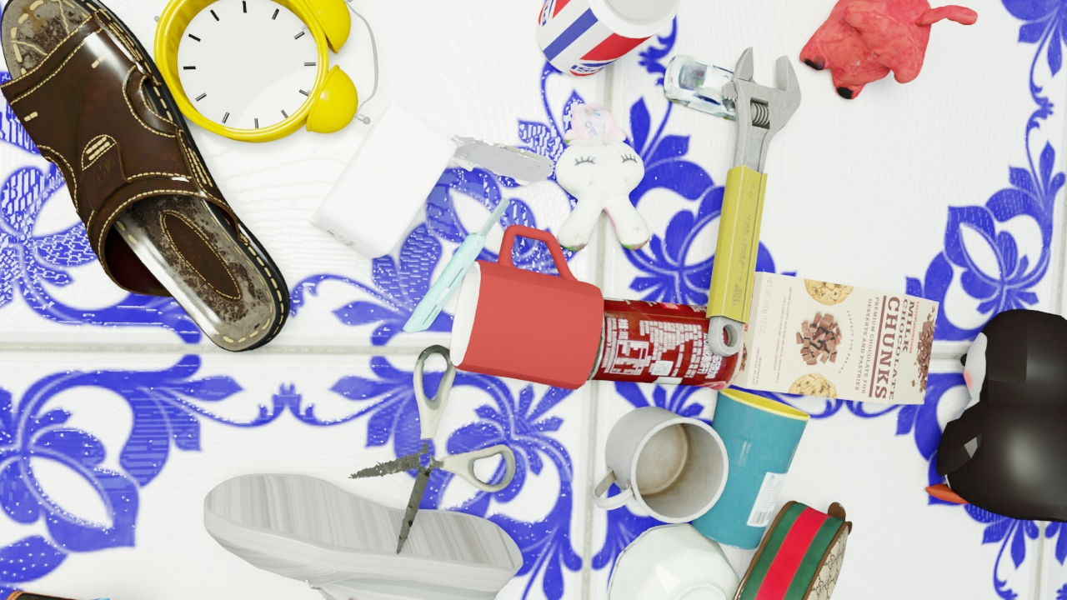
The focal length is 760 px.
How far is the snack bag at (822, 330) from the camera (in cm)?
67.1
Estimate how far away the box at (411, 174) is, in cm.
55.8
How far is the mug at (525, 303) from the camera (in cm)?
58.8
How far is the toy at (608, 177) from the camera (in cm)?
62.1
